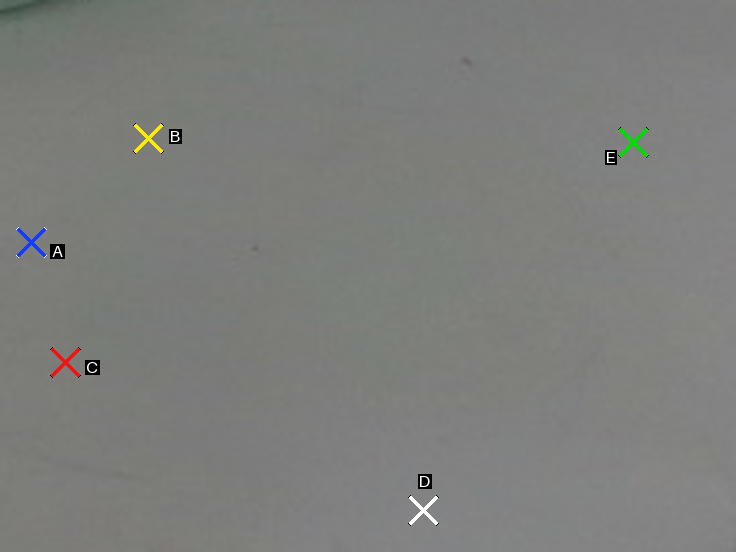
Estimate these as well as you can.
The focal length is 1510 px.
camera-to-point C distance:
31.6 centimetres
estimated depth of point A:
34.6 centimetres
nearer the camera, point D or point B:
point D
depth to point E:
40.4 centimetres
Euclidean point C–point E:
16.9 centimetres
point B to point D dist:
13.8 centimetres
